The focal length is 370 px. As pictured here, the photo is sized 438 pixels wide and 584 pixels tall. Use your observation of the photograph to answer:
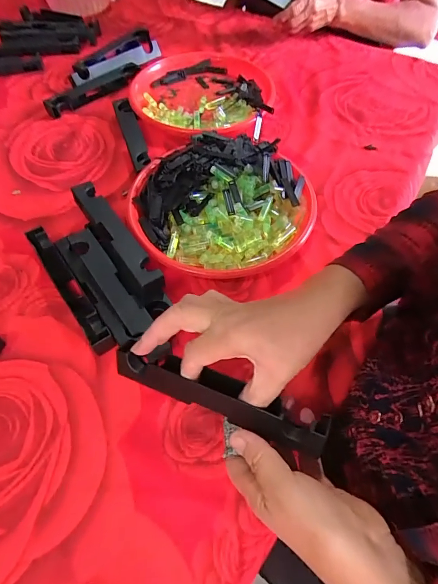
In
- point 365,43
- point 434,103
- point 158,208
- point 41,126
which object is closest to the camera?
point 158,208

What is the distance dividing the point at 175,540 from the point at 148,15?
1.010 metres

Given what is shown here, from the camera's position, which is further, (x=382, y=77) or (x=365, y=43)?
(x=365, y=43)

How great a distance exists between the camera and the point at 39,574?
1.045 ft

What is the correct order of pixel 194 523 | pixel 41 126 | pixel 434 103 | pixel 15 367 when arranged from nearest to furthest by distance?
pixel 194 523 < pixel 15 367 < pixel 41 126 < pixel 434 103

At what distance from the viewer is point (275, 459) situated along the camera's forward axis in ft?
0.877

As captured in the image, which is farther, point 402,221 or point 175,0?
point 175,0

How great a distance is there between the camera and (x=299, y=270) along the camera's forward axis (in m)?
0.480

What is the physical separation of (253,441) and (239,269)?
224 mm

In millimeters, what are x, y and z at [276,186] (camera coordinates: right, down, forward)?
(80, -146, 512)

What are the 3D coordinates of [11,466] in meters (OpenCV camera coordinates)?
(-0.203, 0.171, 0.363)

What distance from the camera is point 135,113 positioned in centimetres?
63.5

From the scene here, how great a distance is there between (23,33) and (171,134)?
434 mm

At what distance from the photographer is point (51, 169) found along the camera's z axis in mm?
586

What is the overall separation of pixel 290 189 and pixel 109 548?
466 mm

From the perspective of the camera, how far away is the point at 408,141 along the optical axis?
628 mm

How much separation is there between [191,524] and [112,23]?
3.289 feet

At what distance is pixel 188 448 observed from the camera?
14.42 inches

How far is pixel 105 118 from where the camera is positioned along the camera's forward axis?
0.646 m

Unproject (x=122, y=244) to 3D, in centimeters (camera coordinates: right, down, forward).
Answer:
(-11.5, -5.7, 44.2)

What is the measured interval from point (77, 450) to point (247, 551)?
189mm

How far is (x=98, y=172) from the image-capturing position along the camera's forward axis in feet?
1.907
